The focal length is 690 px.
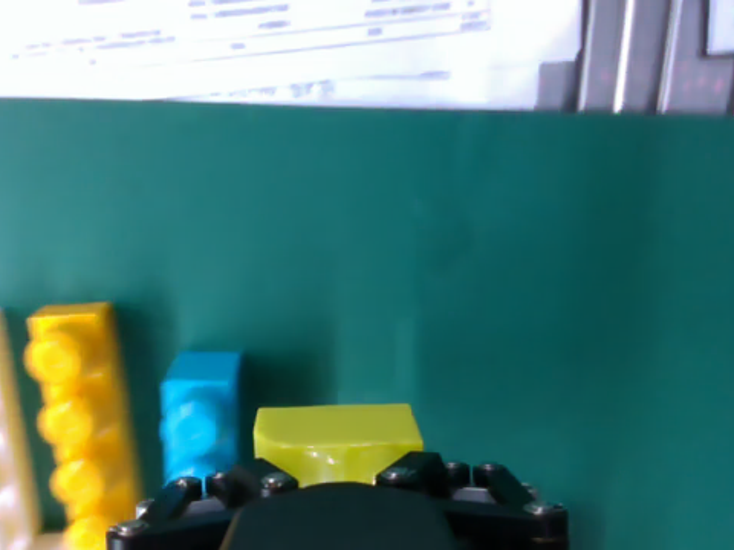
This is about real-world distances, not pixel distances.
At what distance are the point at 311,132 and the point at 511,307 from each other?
0.13 meters

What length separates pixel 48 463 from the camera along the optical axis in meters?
0.36

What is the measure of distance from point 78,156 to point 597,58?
0.803 feet

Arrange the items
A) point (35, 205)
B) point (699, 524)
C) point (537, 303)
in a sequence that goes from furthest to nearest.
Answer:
point (699, 524) > point (537, 303) > point (35, 205)

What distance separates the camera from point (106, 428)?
0.33m

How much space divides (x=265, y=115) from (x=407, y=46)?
7.2 centimetres

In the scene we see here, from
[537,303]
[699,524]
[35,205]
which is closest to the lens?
[35,205]

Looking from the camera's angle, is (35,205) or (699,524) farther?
(699,524)

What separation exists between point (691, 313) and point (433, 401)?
14.1cm

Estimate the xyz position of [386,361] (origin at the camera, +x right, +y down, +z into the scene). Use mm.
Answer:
(10, 45, 358)

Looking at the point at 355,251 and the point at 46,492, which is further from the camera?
the point at 46,492

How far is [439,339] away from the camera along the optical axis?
0.36 metres

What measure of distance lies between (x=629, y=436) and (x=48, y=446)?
1.018ft

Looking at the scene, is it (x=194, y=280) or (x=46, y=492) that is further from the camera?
(x=46, y=492)

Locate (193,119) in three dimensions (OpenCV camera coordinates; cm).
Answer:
(-8.0, -7.1, 31.7)

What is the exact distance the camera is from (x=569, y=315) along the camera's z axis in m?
0.36

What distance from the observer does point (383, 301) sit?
349 millimetres

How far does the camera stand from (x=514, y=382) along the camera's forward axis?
0.37m

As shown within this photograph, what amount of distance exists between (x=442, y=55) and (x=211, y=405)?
0.622 ft

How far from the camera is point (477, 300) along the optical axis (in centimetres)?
35.3

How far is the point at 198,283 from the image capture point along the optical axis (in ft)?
1.11

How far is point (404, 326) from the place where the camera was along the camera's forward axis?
1.160 ft

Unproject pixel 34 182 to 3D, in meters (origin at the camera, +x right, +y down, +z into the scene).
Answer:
(-0.155, -0.043, 0.318)
